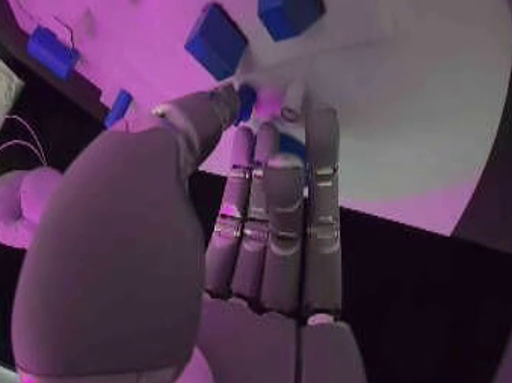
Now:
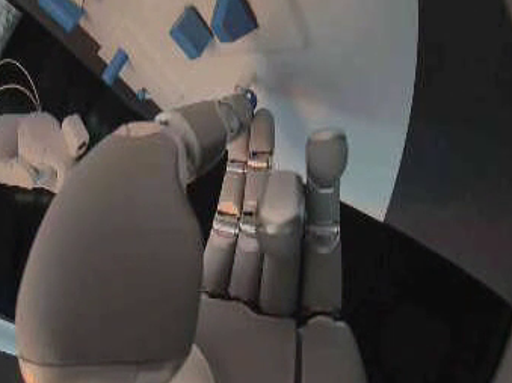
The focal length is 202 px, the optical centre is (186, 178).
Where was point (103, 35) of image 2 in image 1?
[102, 77]
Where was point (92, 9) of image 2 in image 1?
[86, 48]
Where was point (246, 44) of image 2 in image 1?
[302, 46]
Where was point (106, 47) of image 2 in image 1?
[107, 91]
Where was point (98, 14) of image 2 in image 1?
[94, 52]
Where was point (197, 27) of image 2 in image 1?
[225, 32]
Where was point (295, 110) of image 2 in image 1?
[358, 129]
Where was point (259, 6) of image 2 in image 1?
out of view
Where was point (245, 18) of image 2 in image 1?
out of view
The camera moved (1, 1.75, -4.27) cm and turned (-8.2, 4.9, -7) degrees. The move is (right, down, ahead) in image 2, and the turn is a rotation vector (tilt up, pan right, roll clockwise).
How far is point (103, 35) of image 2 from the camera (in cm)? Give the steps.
In image 1: (102, 77)
Lens distortion: too large to triangulate
Estimated depth ≈ 24.7 cm
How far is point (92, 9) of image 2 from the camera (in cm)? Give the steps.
In image 1: (86, 48)
Lens distortion: too large to triangulate
Estimated depth ≈ 20.3 cm
